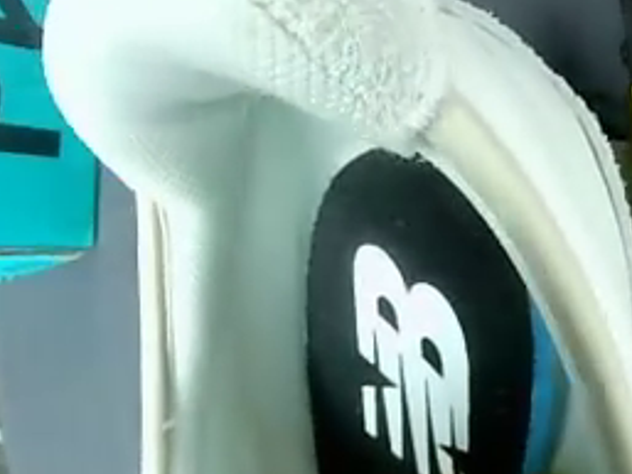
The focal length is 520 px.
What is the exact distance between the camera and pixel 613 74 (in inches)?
4.51

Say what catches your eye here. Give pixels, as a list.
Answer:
- black insole [399, 359]

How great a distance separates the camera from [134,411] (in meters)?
0.25

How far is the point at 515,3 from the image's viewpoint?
0.13 m

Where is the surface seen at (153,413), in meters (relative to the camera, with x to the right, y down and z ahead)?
(-0.032, 0.031, 0.090)

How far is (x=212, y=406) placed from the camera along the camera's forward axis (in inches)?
3.73

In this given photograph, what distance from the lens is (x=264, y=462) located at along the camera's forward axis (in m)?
0.10

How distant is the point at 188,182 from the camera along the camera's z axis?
7.9 cm

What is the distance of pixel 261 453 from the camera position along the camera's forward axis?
10.4 centimetres

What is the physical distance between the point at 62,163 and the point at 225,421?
0.23 meters

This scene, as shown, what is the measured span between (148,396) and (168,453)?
11 millimetres

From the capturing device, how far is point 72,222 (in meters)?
0.27

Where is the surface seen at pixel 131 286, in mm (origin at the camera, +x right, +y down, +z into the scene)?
(-95, 22, 252)

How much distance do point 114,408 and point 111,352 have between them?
3.2 cm
